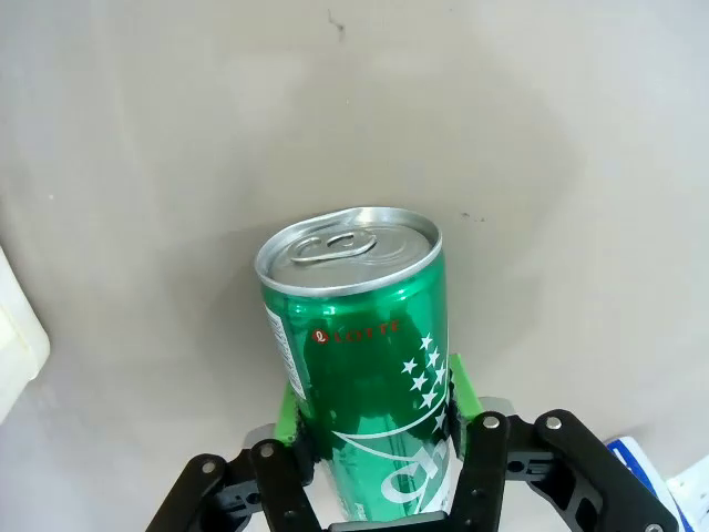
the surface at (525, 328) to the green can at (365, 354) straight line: 3.7 inches.
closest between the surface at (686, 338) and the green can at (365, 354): The green can at (365, 354).
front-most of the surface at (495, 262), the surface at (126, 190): The surface at (126, 190).
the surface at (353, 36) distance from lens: 4.2 inches.
